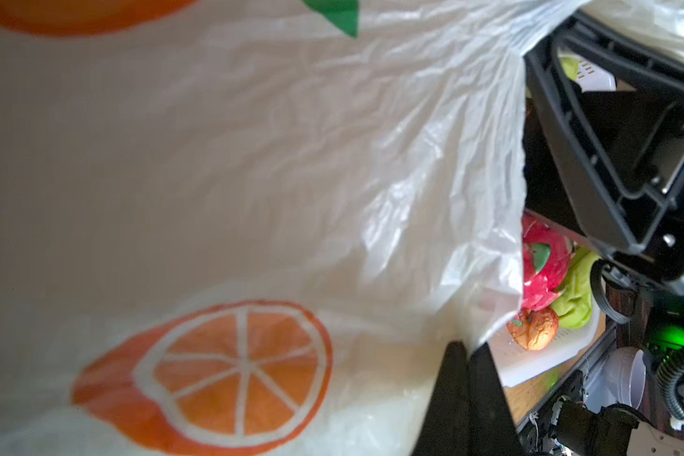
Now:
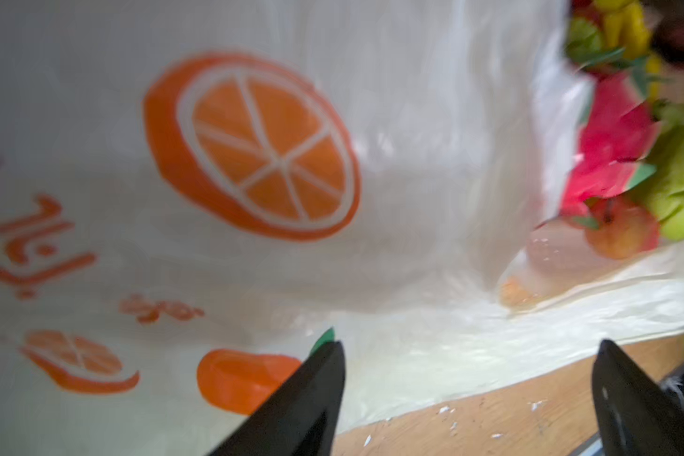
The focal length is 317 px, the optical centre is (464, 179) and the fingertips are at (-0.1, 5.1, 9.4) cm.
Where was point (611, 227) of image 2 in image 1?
[531, 327]
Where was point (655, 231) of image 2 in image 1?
[555, 329]
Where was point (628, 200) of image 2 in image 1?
[544, 309]
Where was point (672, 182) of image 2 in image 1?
[570, 290]
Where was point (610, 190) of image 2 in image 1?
[538, 306]
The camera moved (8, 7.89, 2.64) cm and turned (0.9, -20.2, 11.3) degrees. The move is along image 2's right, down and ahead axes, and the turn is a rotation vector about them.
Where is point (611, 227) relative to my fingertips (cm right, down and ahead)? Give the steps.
In image 1: (531, 327)
Lens distortion: small, but non-square pixels can throw off triangulation
Depth by eye: about 22.9 cm
Right of the camera: about 10.6 cm
Down from the camera: about 3.2 cm
Offset = (right, down, depth) - fingertips = (10.6, 3.2, 22.9) - (-0.1, 5.1, 9.4) = (10.7, -1.9, 13.5) cm
Between the fingers? no
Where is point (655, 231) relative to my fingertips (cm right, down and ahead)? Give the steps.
In image 1: (555, 329)
Lens distortion: small, but non-square pixels can throw off triangulation
Depth by eye: about 23.9 cm
Right of the camera: about 14.3 cm
Down from the camera: about 3.7 cm
Offset = (right, down, depth) - fingertips = (14.3, 3.7, 23.9) - (-0.1, 5.1, 9.4) = (14.4, -1.4, 14.5) cm
Between the fingers? no
